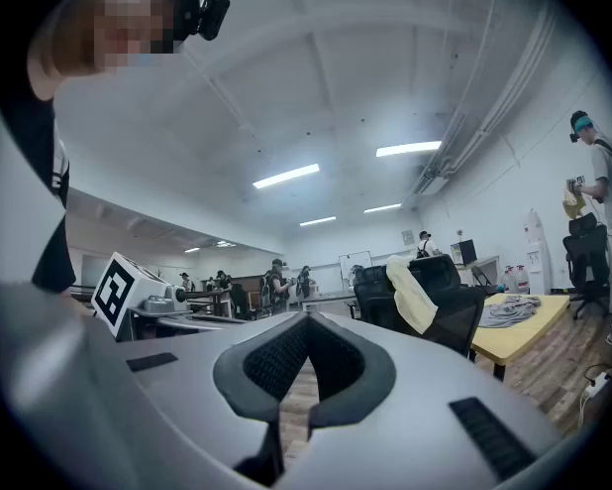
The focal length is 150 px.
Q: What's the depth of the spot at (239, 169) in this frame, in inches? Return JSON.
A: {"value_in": 123.1}
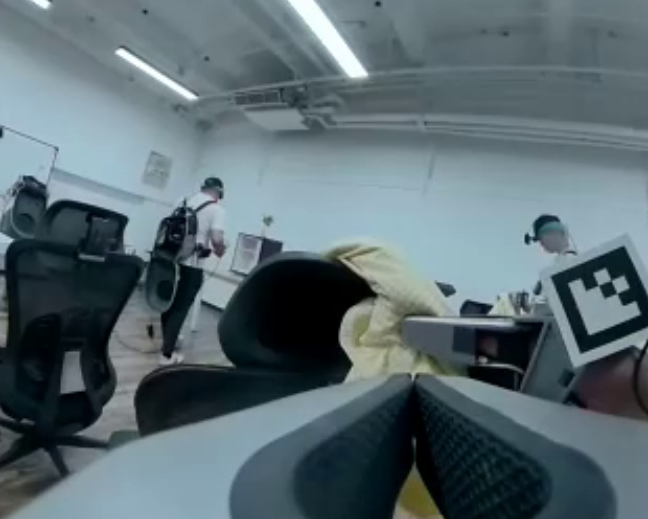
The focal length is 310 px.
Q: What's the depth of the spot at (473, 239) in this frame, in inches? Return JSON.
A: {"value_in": 123.5}
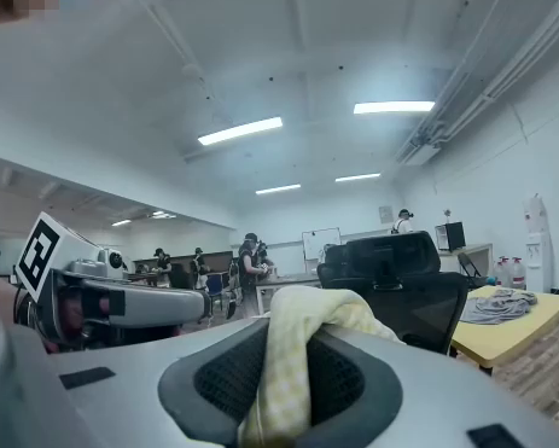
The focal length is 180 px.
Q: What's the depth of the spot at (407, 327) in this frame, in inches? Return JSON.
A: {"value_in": 22.6}
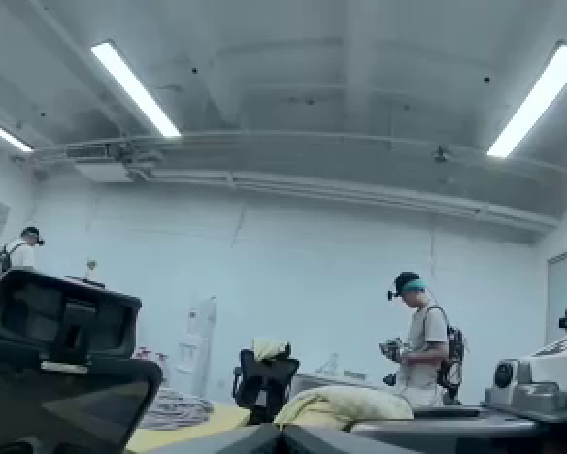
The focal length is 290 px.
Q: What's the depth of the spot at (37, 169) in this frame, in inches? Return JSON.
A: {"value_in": 186.8}
